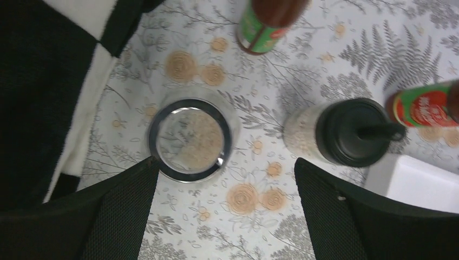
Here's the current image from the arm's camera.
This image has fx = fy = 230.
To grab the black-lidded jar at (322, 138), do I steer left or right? Right.
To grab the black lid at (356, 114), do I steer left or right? Right.
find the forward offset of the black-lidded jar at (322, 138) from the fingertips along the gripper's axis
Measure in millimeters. ~45 millimeters.
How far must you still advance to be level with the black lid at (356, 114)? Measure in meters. ~0.057 meters.
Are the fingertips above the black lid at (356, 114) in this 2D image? No.
